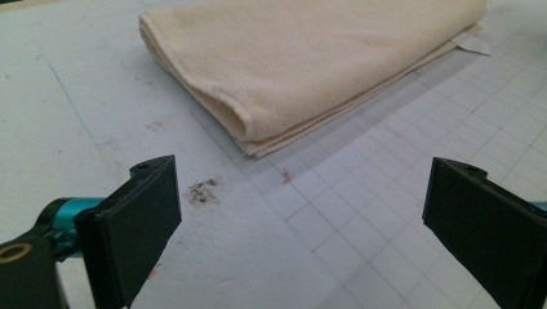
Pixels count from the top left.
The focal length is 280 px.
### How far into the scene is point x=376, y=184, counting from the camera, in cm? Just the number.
19.1

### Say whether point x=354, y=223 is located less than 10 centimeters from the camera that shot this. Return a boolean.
False

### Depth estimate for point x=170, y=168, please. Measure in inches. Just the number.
3.6

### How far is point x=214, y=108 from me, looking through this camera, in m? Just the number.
0.202

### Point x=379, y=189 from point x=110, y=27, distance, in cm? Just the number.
31.9

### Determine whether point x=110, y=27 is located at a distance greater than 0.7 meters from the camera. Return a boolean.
False

